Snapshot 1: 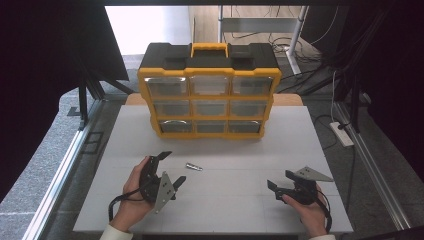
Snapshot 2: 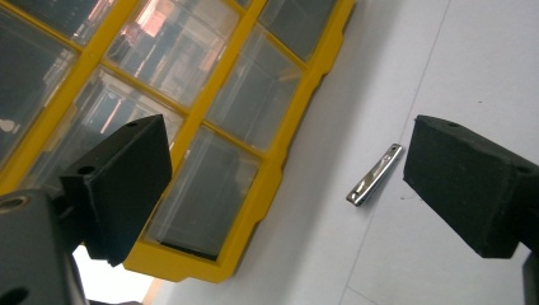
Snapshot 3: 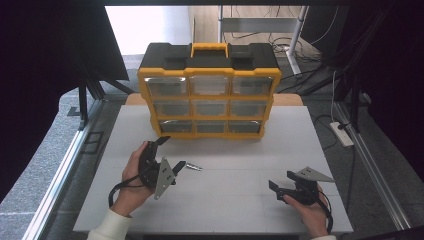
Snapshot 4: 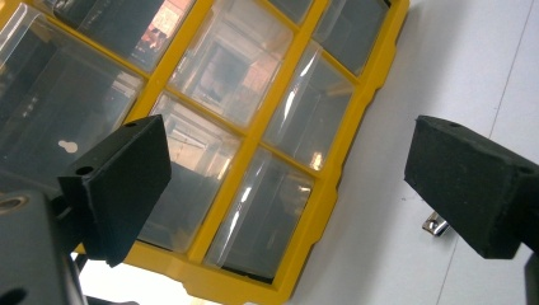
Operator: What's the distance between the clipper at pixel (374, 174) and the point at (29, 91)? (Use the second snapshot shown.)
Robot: That's roughly 26.0 cm.
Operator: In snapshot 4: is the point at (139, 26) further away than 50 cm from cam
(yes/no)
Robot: no
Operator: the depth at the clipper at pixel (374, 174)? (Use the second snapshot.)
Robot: The camera is 20.7 cm from the clipper at pixel (374, 174).
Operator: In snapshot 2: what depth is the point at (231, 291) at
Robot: The camera is 27.8 cm from the point at (231, 291).
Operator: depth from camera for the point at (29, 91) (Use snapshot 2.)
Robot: I'd estimate 19.7 cm.
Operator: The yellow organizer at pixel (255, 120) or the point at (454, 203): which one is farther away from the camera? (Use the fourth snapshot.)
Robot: The yellow organizer at pixel (255, 120) is further.
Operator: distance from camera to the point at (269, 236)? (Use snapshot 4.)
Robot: It's roughly 27.1 cm from the lens.
